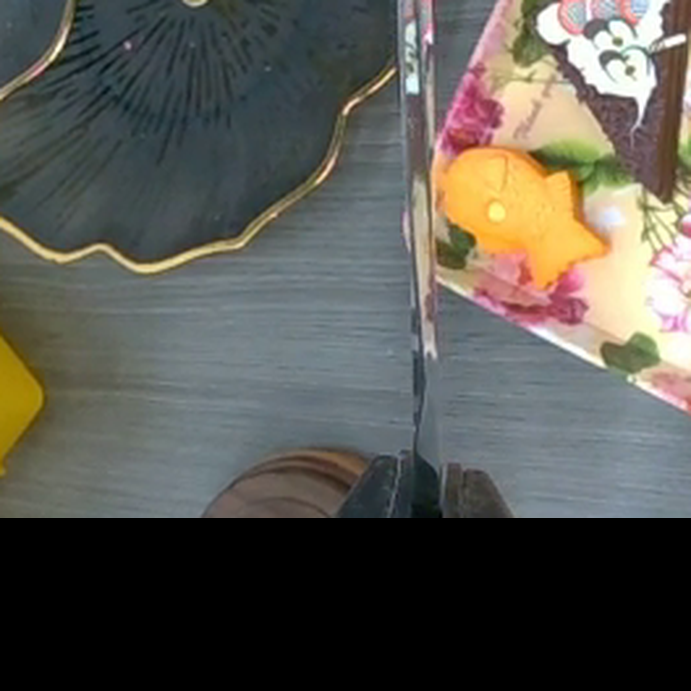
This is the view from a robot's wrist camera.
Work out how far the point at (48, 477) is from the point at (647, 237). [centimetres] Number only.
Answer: 28.0
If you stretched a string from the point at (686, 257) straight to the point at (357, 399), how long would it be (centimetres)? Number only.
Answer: 13.4
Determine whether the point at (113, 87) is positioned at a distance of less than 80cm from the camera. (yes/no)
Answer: yes
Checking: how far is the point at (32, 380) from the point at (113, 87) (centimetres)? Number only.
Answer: 13.1
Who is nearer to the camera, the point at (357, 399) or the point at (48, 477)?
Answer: point at (357, 399)
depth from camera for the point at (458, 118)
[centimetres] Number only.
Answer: 36.9
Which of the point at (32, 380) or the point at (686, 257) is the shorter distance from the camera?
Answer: point at (686, 257)
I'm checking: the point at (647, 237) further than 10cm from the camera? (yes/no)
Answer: yes
